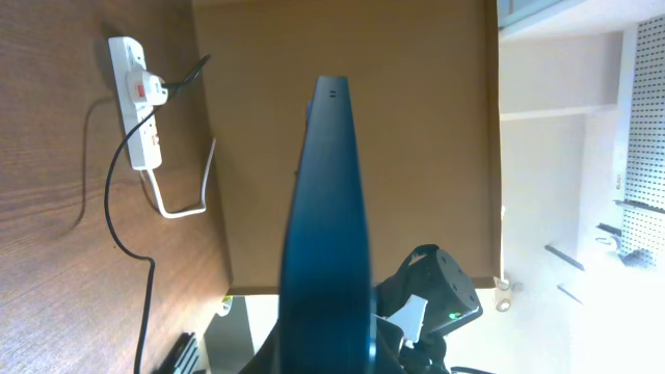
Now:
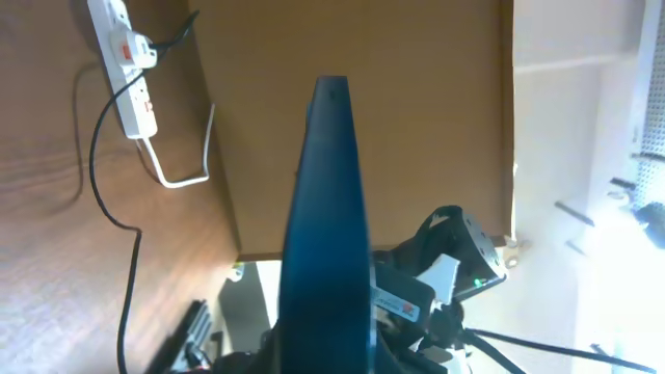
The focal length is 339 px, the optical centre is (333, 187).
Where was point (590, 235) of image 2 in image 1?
[581, 279]
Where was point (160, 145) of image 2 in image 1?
[162, 177]
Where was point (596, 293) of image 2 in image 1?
[590, 340]
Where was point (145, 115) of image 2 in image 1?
[152, 148]
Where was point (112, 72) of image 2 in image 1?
[125, 107]
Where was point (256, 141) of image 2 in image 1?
[253, 176]
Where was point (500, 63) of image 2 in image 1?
[487, 112]
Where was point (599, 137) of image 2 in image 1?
[585, 183]
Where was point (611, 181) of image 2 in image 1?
[598, 226]
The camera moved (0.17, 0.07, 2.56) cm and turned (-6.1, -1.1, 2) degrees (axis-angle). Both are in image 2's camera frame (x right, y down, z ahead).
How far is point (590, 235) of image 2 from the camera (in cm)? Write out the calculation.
In image 1: (581, 279)
Lens distortion: small
With the camera's turn undone = (581, 279) rotated by (6.1, 1.1, -2) degrees = (588, 234)
Parallax in x = 588 - 590 = -2 px, too small to triangulate
Depth ≈ 241.8 cm
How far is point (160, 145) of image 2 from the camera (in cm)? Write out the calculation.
In image 1: (162, 177)
Lens distortion: small
With the camera's turn undone = (162, 177) rotated by (6.1, 1.1, -2) degrees = (168, 147)
Parallax in x = 168 - 160 = 8 px, too small to triangulate
Depth ≈ 61.2 cm
